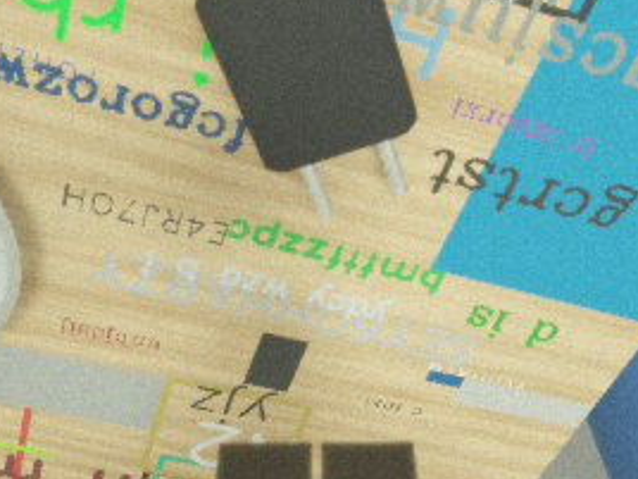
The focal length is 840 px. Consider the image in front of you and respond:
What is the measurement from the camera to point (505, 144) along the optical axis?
20.7cm

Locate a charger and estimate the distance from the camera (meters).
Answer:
(310, 58), 0.176 meters

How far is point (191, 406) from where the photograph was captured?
25.7cm

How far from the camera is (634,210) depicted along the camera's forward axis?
220 millimetres

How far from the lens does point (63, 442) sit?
0.27m

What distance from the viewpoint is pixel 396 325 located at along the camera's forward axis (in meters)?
0.24

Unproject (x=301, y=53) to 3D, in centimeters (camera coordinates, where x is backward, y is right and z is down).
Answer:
(-17.5, -0.4, -3.8)

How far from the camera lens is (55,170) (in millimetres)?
207

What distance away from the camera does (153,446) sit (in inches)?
10.54

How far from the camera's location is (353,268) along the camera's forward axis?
0.748 feet

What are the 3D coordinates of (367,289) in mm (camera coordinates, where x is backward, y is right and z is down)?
(-233, 13, 14)
